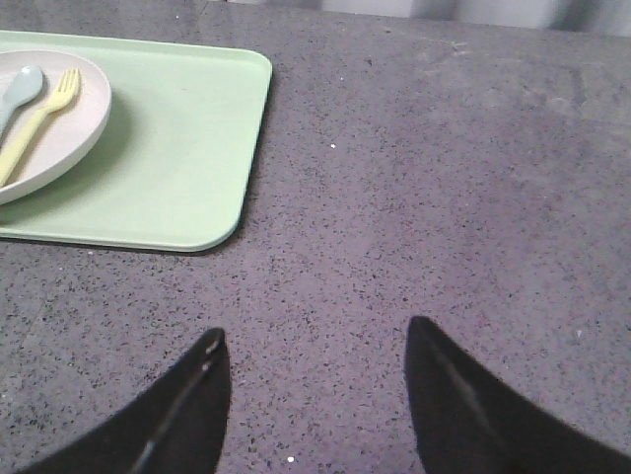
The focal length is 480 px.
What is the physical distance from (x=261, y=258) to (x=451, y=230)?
0.14 metres

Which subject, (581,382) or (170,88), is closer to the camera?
(581,382)

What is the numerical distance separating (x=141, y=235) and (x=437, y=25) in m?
0.44

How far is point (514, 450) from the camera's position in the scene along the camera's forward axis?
6.3 cm

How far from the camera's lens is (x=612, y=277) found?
13.59 inches

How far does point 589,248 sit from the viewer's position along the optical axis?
0.36 meters

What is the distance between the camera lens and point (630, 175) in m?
0.42

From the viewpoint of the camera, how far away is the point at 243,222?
1.191ft

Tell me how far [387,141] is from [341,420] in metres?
0.25

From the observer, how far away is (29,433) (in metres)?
0.26

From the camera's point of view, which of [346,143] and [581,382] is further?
[346,143]

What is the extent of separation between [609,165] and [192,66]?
402mm

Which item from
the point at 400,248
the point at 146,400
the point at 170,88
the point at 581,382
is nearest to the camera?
the point at 146,400

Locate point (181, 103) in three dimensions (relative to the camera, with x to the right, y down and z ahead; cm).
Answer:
(-12.2, -11.4, 45.6)

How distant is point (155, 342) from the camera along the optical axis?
29.7 cm

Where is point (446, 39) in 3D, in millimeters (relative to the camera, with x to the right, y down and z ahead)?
(154, -213, 562)

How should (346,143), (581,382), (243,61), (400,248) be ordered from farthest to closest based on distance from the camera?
(243,61), (346,143), (400,248), (581,382)

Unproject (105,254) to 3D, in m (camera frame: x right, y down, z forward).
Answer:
(-0.143, 0.020, 0.339)

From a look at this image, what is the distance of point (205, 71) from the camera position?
0.49 meters

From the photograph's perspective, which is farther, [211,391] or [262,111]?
[262,111]

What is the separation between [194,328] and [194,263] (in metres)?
0.05

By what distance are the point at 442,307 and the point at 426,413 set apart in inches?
9.24

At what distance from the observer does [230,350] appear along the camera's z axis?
106 millimetres
